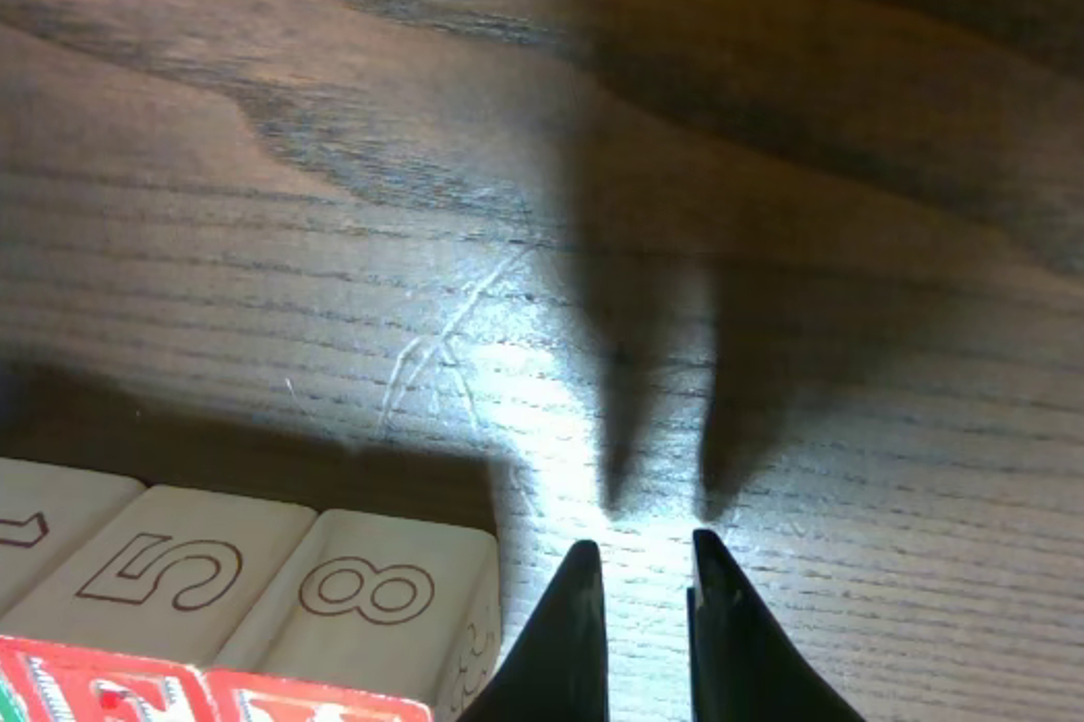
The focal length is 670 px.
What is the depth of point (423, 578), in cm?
9.9
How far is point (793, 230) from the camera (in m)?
0.080
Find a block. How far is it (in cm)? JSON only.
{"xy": [373, 619], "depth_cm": 9.2}
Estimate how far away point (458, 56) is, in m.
0.075
